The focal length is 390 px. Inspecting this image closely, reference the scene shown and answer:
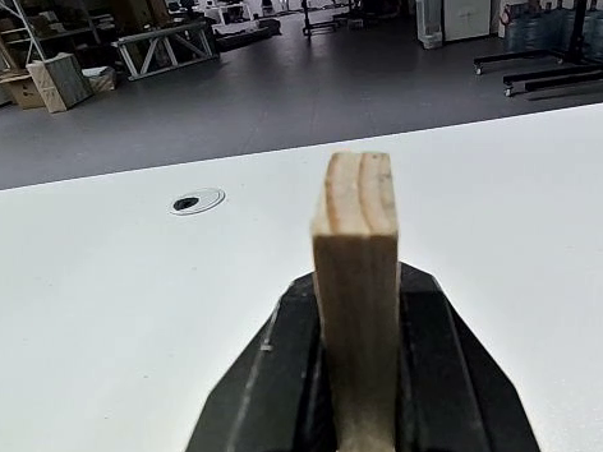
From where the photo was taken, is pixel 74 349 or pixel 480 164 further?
pixel 480 164

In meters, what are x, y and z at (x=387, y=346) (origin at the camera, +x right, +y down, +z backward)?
(0.014, 0.020, -0.062)

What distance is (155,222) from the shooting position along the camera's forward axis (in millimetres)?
431

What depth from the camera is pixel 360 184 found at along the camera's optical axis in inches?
2.64

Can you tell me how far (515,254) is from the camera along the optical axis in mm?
267

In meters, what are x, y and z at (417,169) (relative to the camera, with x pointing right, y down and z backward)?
(0.127, -0.063, -0.419)

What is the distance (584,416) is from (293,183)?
349mm

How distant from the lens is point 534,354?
195 millimetres

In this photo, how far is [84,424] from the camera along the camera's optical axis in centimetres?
22.9

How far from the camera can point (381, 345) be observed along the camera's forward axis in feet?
0.203

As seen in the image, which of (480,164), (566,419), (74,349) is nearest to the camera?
(566,419)

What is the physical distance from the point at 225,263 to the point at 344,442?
10.83 inches

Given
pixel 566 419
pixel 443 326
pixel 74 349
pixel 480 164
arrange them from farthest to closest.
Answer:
1. pixel 480 164
2. pixel 74 349
3. pixel 566 419
4. pixel 443 326

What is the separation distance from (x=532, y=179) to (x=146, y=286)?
360 mm

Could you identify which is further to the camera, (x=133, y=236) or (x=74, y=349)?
(x=133, y=236)

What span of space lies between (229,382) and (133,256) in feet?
1.150

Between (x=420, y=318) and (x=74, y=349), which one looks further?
(x=74, y=349)

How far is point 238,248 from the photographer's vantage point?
1.164 feet

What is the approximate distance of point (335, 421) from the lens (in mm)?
71

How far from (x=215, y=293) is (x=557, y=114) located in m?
0.469

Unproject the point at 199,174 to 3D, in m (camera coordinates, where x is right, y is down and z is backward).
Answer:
(-0.128, -0.066, -0.528)

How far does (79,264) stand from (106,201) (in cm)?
14.1

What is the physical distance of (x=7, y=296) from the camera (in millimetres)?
365
